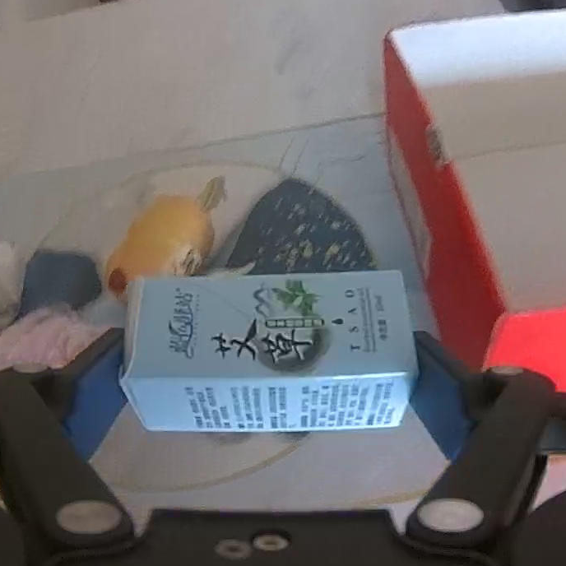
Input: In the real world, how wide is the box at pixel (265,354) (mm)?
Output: 36
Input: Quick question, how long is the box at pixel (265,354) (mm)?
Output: 61
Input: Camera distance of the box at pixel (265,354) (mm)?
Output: 125
